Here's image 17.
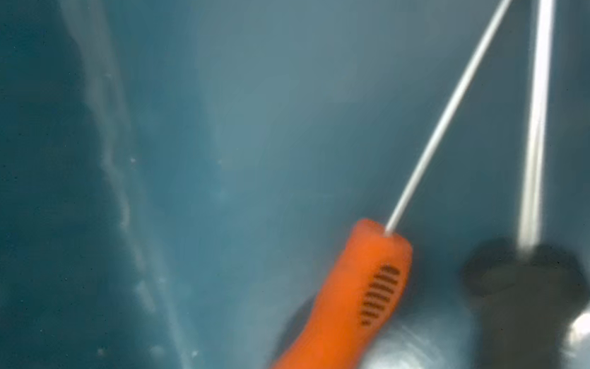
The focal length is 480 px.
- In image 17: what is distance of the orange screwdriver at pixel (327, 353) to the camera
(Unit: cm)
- 10.2 centimeters
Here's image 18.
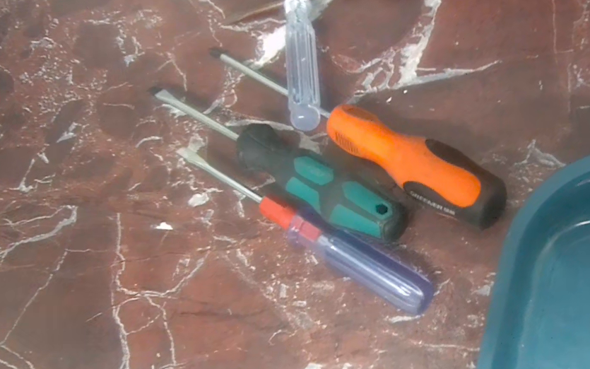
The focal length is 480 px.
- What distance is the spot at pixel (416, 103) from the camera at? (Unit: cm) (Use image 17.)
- 11.4 centimeters
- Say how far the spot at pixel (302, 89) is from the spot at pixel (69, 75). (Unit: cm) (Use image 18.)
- 17.8 centimeters
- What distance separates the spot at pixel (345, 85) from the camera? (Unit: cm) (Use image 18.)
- 27.8 centimeters
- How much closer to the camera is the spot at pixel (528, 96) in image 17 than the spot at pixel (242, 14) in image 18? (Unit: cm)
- 20.8 centimeters
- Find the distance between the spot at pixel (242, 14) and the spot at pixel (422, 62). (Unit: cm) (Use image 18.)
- 11.7 centimeters
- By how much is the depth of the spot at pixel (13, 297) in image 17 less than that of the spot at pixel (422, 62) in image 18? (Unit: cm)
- 14.6 centimeters
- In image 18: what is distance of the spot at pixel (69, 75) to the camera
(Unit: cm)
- 36.3 centimeters
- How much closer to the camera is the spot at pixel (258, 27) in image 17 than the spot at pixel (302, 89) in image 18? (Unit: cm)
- 13.9 centimeters
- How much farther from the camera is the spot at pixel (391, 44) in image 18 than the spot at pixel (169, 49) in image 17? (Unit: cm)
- 13.8 centimeters
